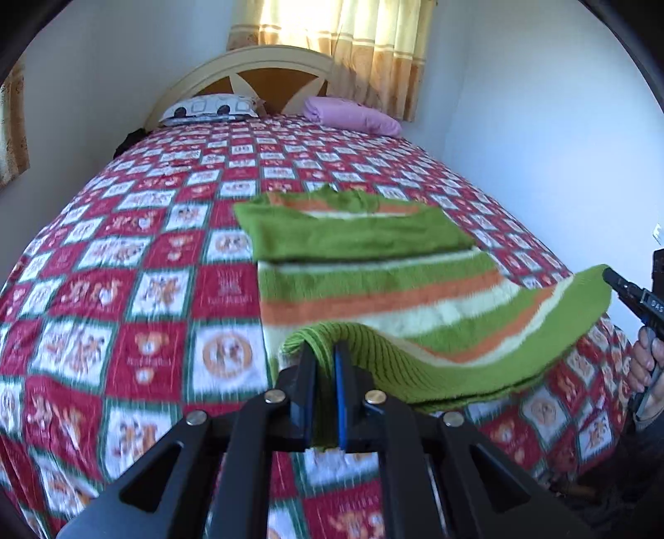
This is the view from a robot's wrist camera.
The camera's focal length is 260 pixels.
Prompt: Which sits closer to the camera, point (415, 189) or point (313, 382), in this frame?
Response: Point (313, 382).

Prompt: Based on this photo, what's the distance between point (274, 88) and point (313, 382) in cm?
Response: 191.4 cm.

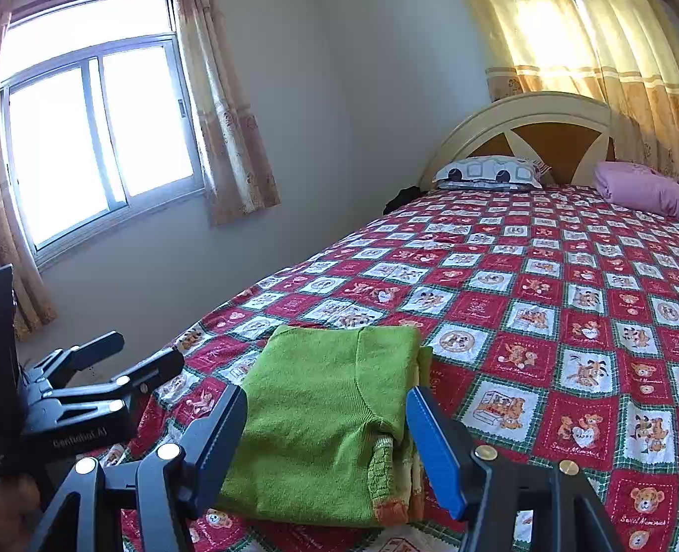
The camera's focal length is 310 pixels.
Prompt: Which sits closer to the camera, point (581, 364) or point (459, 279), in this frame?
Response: Point (581, 364).

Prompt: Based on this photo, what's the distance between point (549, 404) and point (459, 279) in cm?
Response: 34.0 cm.

